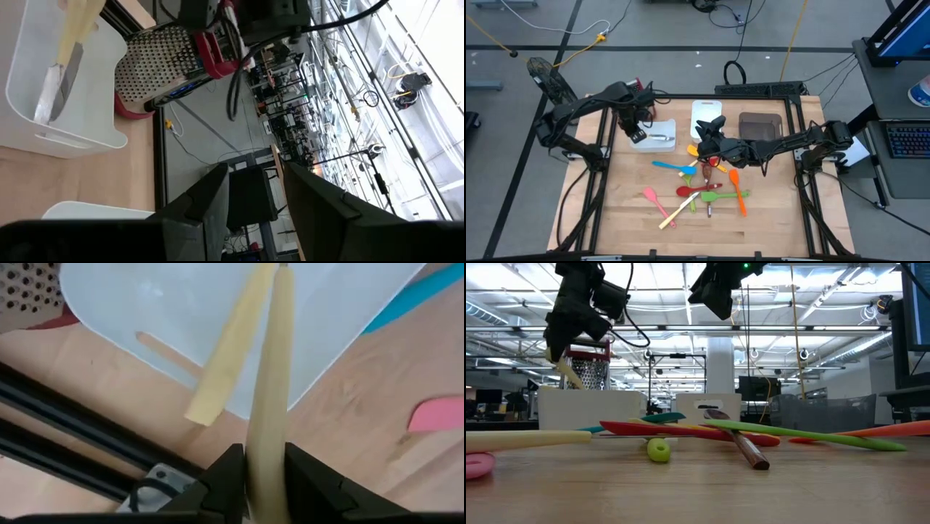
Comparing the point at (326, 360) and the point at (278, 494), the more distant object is the point at (326, 360).
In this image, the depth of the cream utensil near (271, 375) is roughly 9.6 cm.
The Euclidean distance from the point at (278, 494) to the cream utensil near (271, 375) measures 3.9 cm.
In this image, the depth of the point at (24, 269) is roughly 12.9 cm.
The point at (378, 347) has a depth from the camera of 23.7 cm.
